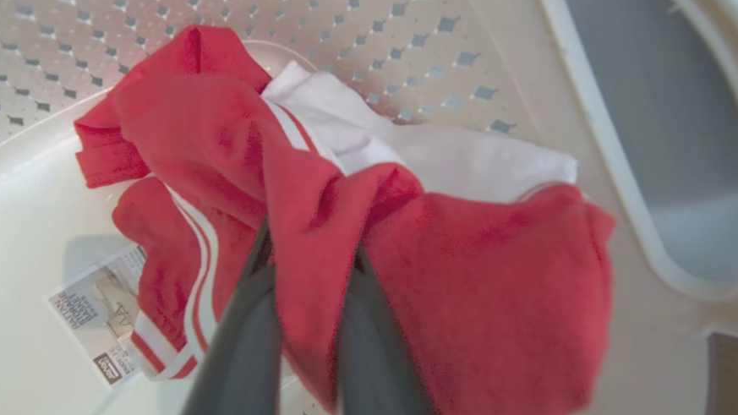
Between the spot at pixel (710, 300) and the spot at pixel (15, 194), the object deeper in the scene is the spot at pixel (15, 194).
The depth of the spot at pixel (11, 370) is 18.2 cm.
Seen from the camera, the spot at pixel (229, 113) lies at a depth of 10.6 cm.
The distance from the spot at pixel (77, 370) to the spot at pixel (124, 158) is 10.9 cm.
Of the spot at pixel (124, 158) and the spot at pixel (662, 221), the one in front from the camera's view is the spot at pixel (124, 158).
